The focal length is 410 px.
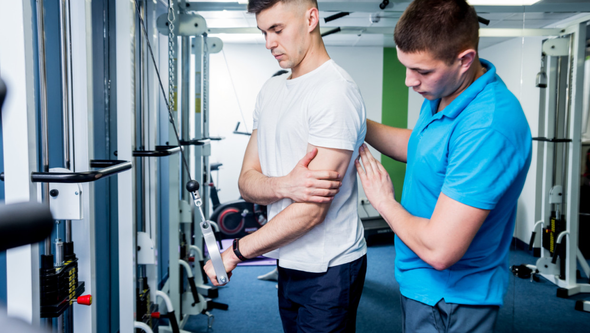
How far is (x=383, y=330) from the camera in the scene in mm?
2756

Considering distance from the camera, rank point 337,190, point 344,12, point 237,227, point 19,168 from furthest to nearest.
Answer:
point 237,227 > point 344,12 > point 337,190 > point 19,168

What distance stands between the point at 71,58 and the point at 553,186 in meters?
3.52

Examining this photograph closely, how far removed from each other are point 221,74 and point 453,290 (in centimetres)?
349

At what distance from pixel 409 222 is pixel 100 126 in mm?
1764

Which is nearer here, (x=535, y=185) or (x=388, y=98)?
(x=535, y=185)

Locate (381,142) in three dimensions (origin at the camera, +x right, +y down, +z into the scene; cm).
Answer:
(28, -8, 135)

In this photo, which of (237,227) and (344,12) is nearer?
(344,12)

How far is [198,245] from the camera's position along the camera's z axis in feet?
10.1

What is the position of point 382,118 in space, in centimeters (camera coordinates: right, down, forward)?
(106, -58, 498)

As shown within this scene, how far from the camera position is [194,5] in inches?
104

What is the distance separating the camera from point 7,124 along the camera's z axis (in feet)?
2.81

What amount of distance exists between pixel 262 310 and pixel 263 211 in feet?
4.35

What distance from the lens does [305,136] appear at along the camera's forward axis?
3.74ft

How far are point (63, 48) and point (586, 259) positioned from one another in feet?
15.4

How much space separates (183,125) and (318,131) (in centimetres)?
175

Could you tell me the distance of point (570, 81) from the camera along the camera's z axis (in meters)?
3.18

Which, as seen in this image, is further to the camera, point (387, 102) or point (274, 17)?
point (387, 102)

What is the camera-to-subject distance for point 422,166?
99cm

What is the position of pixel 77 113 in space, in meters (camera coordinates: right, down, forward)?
(-0.59, -0.14, 1.12)

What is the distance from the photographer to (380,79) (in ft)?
15.8

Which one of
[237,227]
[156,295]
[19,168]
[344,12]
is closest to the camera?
[19,168]

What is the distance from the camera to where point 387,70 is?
4812mm
